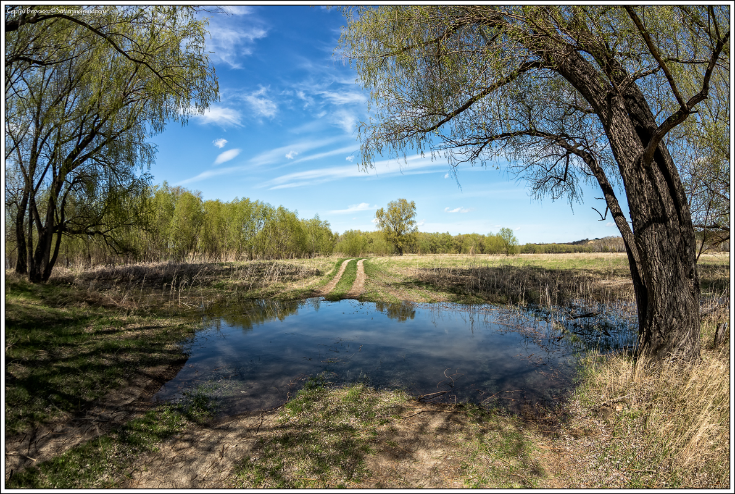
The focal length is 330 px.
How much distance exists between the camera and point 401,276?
1956 cm

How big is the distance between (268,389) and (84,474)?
91.4 inches

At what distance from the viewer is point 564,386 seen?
207 inches

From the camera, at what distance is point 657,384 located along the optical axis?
13.4 feet

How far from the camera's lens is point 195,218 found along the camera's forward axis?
32594 millimetres

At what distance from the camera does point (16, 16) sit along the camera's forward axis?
16.1 ft

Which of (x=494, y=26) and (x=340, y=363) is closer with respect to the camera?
(x=494, y=26)

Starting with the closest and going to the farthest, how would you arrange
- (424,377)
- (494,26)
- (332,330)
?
1. (494,26)
2. (424,377)
3. (332,330)

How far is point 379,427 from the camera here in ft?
13.0

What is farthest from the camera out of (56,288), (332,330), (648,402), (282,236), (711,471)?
(282,236)

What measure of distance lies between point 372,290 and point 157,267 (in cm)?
1374

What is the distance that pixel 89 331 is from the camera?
7.14 meters

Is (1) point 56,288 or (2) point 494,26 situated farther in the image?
(1) point 56,288

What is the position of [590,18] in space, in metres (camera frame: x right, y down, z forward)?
(2.89, -2.96, 4.23)

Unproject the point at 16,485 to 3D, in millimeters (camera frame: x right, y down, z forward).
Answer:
(-3202, 2179, 2975)

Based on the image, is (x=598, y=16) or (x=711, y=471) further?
(x=598, y=16)

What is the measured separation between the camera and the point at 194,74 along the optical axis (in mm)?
9828

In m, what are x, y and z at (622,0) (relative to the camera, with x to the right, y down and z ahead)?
(2.58, -2.49, 3.29)

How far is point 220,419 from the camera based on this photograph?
4246mm

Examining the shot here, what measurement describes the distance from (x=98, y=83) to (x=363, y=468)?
1380 centimetres

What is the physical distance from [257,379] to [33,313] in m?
5.65

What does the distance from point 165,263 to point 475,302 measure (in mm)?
21253

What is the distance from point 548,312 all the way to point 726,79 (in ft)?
24.6
